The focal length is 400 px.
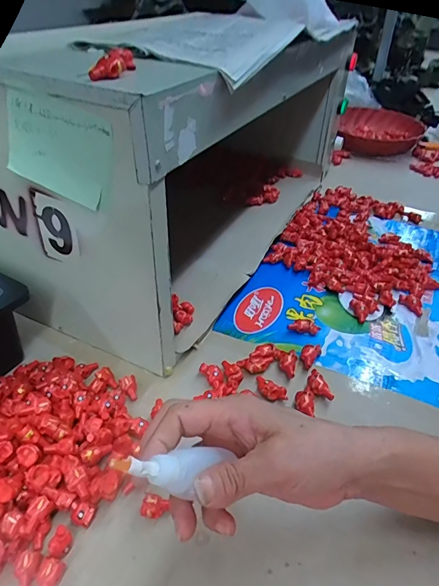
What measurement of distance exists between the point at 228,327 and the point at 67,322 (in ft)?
0.617

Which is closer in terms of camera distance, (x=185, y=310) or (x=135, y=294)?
(x=135, y=294)

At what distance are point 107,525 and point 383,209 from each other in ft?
2.158

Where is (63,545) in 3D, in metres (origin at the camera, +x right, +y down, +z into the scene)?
(-0.112, 0.181, 0.290)

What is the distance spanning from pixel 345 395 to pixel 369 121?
40.10 inches

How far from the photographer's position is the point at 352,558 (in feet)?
0.957

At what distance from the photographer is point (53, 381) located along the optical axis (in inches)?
15.53

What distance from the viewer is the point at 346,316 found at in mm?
510

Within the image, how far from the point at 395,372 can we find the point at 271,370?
0.135 meters

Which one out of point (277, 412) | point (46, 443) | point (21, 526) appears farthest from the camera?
point (46, 443)

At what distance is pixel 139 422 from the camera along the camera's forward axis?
36.6cm

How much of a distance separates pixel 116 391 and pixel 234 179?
44.9cm

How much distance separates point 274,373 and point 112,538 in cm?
21.5

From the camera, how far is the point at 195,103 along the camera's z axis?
12.48 inches

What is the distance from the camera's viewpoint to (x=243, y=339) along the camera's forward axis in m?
0.476

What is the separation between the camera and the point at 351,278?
0.553m

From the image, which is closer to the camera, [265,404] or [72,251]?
[265,404]

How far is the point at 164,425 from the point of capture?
25.0cm

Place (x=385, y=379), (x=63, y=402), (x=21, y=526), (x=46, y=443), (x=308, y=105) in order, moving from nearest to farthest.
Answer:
(x=21, y=526) → (x=46, y=443) → (x=63, y=402) → (x=385, y=379) → (x=308, y=105)

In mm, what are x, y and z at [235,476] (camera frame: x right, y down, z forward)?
(9, 105, 230)

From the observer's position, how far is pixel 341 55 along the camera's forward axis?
0.672 metres

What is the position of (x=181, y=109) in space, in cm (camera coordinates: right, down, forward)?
(-2.9, -13.8, 30.3)

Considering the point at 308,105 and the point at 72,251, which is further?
the point at 308,105
